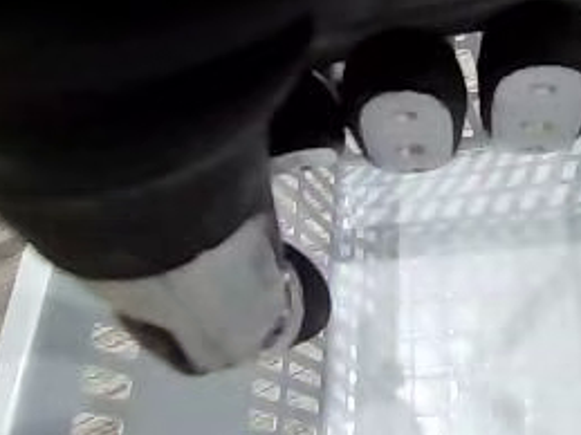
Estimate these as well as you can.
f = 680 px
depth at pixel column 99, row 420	22 centimeters
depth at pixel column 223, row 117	7 centimeters
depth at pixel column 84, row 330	21 centimeters
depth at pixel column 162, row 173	7 centimeters
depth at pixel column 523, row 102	9 centimeters
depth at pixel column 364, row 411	37 centimeters
